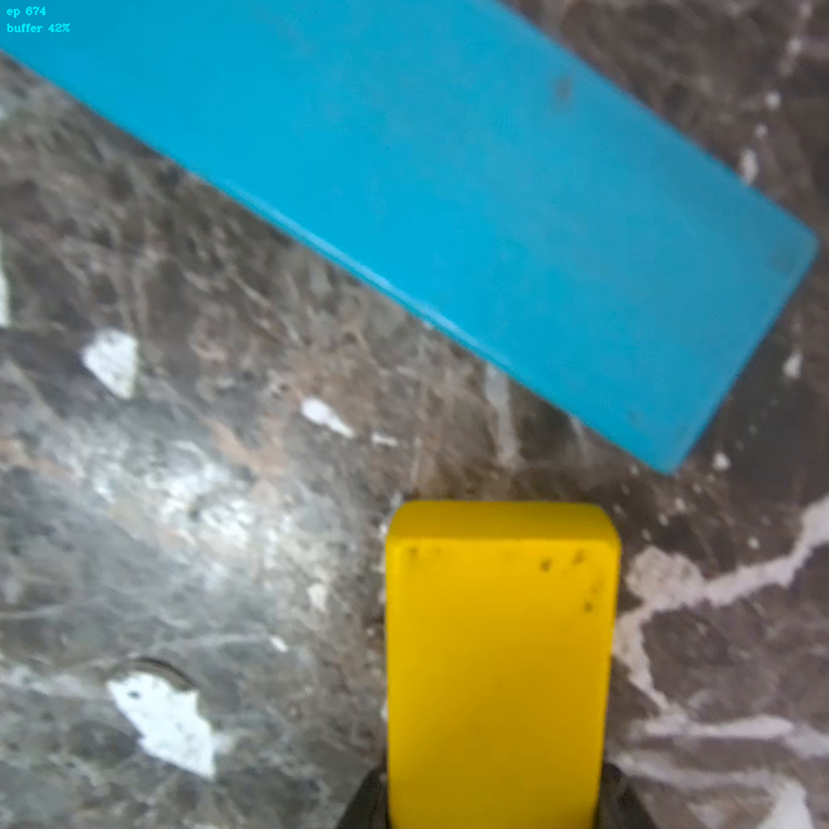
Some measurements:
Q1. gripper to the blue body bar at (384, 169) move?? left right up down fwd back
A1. The move is 1.1 centimeters to the left, 8.8 centimeters up and 0.4 centimeters forward.

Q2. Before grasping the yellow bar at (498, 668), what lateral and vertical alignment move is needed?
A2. Correction is 0.1 centimeters to the right and 3.3 centimeters up.

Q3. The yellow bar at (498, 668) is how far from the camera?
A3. Close to 7.5 centimeters.

